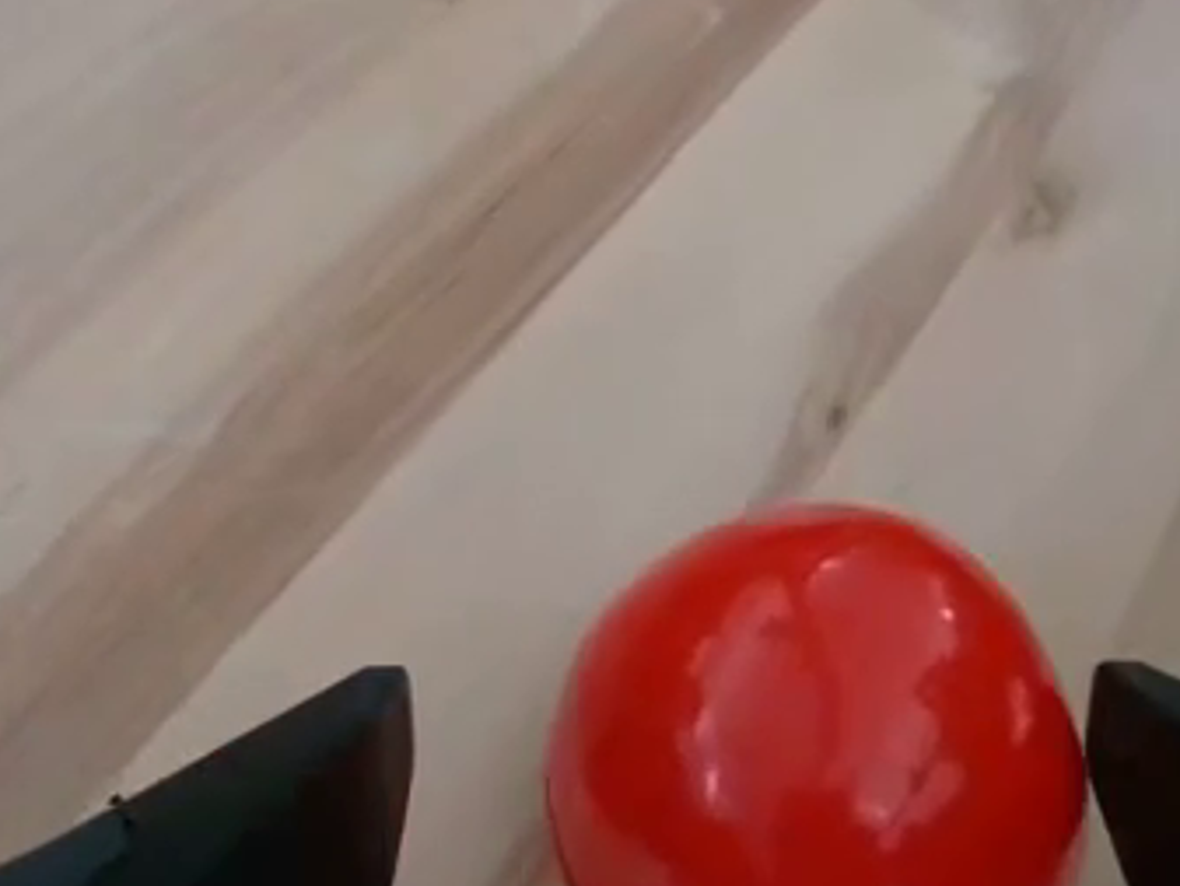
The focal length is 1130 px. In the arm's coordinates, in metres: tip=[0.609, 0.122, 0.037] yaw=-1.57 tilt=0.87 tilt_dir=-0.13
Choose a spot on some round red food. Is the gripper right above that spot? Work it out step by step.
Round red food: pixel (817, 779)
Spot straight below the gripper: (748, 706)
Offset right in the picture: about 0.002 m
Offset up in the picture: about -0.010 m
Picture right, in the arm's axes = (cos(yaw), sin(yaw)) = (cos(-1.57), sin(-1.57)) = (0.001, -1.000)
Picture up, in the arm's axes = (-sin(yaw), cos(yaw)) = (1.000, 0.001)
Move = offset right * picture right + offset up * picture up = 0.002 * (0.001, -1.000) + (-0.010) * (1.000, 0.001) = (-0.010, -0.002) m
Target = tip + move = (0.609, 0.122) + (-0.010, -0.002) = (0.599, 0.120) m
Distance to move = sqrt((-0.010)^2 + (-0.002)^2) = 0.010 m
Lined up (within 0.02 m)? 0.010 < 0.02, so yes
